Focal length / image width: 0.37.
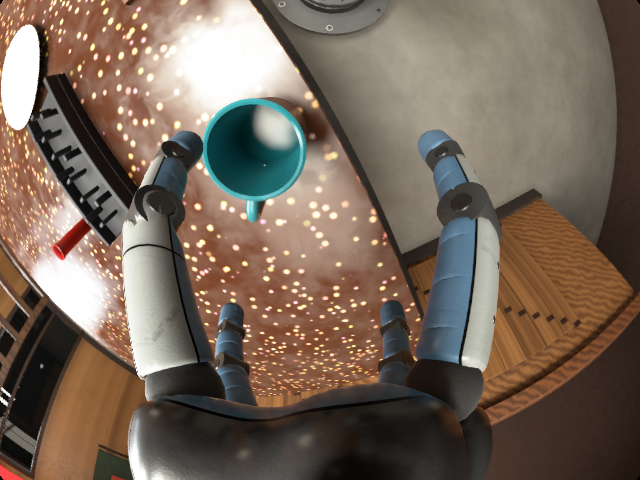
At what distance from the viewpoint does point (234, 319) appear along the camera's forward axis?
0.506ft

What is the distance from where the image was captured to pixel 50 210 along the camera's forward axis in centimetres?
25.2

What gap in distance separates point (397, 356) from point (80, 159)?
0.422 m

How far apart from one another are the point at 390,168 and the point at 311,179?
2.998 ft

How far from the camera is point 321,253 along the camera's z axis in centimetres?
32.5

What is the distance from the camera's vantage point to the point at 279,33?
8.17 inches

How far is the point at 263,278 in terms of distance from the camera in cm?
35.0

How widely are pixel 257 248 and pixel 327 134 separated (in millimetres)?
174

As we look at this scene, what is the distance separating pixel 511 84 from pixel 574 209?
1.355 metres

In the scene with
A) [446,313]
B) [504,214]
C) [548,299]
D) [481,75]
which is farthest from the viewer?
[504,214]

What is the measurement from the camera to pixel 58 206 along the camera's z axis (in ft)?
0.820

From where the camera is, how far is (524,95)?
778mm

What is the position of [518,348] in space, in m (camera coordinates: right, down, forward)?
(0.770, 0.421, 0.635)

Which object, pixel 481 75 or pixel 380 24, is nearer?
pixel 380 24

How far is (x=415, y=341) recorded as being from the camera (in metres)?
0.486

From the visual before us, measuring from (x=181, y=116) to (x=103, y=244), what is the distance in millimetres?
291

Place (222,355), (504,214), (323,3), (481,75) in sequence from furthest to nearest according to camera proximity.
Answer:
(504,214)
(481,75)
(323,3)
(222,355)

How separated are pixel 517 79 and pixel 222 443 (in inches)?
60.03

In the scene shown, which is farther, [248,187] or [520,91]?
[520,91]

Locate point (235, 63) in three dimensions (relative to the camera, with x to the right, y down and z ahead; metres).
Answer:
(-0.084, -0.175, 0.183)

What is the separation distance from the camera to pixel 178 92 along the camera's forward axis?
0.192m

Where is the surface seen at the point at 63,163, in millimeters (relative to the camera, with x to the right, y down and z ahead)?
(-382, -114, 194)

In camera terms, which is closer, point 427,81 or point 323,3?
point 323,3
